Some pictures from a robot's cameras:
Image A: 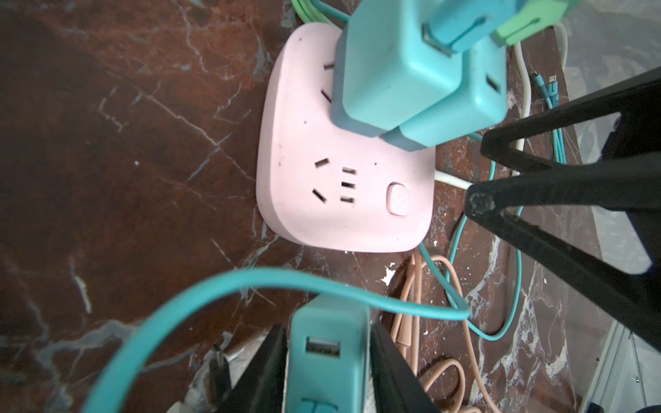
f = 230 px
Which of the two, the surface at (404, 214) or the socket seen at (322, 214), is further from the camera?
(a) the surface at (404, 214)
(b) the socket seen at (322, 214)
(a) the surface at (404, 214)
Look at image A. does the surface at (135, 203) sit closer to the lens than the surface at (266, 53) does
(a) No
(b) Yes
(b) Yes
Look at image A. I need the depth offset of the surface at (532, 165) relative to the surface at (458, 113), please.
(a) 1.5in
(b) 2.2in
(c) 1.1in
(b) 2.2in
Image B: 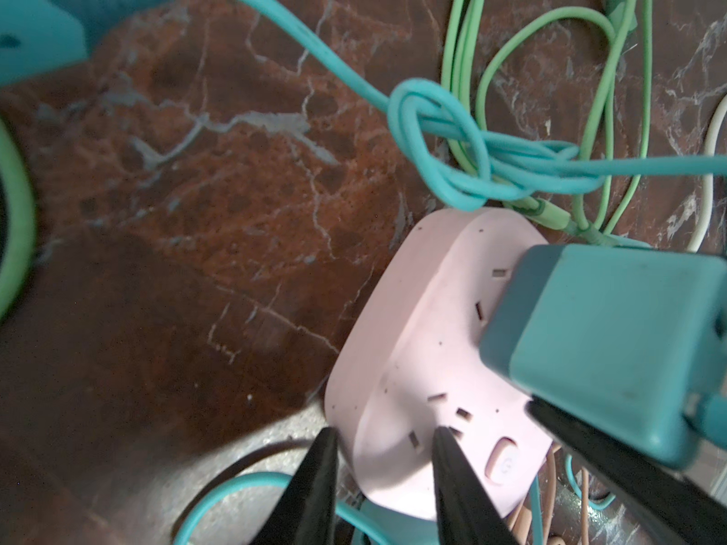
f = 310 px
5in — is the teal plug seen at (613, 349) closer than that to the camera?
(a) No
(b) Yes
(b) Yes
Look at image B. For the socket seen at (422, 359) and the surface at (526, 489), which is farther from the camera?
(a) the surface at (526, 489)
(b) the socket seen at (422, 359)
(a) the surface at (526, 489)
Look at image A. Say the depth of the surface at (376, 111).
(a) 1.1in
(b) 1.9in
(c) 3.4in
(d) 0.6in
(c) 3.4in
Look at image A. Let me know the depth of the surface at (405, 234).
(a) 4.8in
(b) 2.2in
(a) 4.8in
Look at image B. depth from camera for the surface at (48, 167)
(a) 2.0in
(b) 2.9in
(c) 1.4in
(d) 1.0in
(b) 2.9in
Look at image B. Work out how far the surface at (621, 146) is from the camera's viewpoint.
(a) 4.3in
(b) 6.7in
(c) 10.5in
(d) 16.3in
(b) 6.7in
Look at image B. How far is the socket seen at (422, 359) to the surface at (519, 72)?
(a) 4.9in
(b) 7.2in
(a) 4.9in
